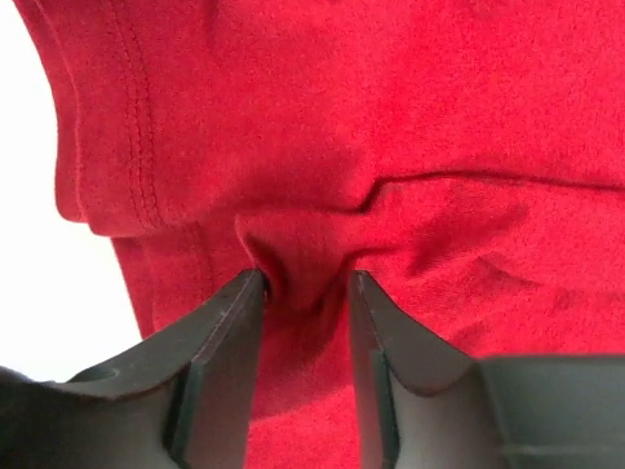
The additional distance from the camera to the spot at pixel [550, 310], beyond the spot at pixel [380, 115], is 0.9 inches.
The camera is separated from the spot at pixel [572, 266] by 6.1 inches.
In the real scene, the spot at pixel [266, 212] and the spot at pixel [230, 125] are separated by 1.0 inches, point to point.
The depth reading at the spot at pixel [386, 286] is 6.1 inches.
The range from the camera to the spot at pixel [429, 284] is 6.2 inches.
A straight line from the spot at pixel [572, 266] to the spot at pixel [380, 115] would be 3.0 inches long.
